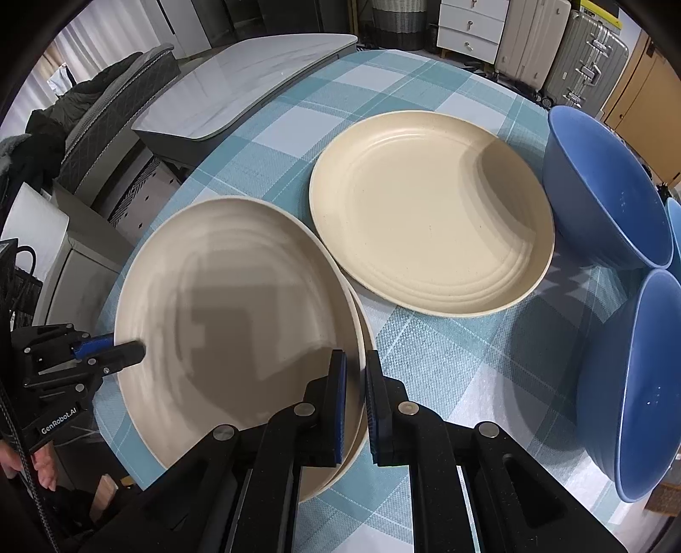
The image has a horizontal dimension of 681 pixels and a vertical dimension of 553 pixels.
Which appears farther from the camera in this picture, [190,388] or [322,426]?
[190,388]

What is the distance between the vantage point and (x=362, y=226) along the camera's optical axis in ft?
0.638

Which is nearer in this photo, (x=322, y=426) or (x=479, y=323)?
(x=322, y=426)

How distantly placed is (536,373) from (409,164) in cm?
20.9

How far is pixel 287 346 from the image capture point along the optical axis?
15.0 centimetres

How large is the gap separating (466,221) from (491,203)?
34 millimetres

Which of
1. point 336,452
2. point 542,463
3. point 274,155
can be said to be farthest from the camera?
point 274,155

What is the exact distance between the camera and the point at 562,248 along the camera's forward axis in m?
0.183

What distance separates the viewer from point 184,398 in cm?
15.7

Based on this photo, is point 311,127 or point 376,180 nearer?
point 376,180

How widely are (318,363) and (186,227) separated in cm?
13.3

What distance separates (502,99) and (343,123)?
0.801 feet

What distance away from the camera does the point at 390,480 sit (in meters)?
0.146

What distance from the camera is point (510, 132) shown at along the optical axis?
227 mm

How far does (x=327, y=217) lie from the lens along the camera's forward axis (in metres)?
0.181

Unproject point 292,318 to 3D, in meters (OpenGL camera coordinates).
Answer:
(-0.035, -0.014, -0.152)

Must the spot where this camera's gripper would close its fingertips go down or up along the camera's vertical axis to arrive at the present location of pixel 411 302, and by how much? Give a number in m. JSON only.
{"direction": "up", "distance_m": 0.032}

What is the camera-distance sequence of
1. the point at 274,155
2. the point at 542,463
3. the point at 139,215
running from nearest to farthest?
the point at 542,463 → the point at 274,155 → the point at 139,215

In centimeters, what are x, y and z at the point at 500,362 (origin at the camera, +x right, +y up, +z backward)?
(10.7, -4.9, -16.3)

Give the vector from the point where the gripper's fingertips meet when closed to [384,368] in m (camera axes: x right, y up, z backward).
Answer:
(0.020, -0.012, -0.040)

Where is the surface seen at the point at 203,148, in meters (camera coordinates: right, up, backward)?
(-0.314, 0.309, -0.421)

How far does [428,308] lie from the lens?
0.533 ft

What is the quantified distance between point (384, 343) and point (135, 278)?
194 millimetres

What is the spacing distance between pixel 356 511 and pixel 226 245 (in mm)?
210

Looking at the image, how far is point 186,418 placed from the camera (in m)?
0.152

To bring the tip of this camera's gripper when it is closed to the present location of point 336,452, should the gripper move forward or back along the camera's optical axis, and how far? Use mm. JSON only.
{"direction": "back", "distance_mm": 60}

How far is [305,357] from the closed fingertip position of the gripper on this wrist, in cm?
3.3
